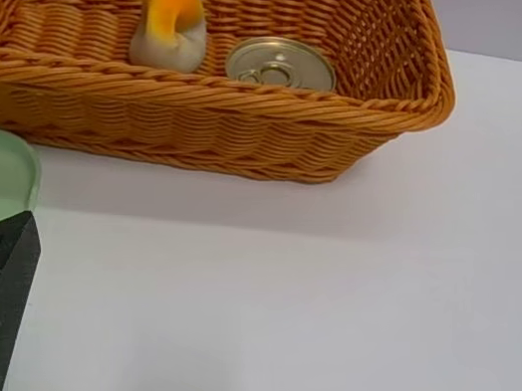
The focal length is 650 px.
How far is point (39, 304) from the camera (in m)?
0.325
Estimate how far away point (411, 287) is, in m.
0.372
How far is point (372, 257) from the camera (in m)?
0.381
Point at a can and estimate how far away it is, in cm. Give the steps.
Location: (272, 60)
Endpoints: (229, 56), (332, 67)
Size in pixels = √((332 - 229)² + (67 - 56)²) = 104 px
True size ≈ 6.4 cm
Distance from the camera = focal length · true size / size in pixels = 650 · 6.4 / 104 = 40.0 cm
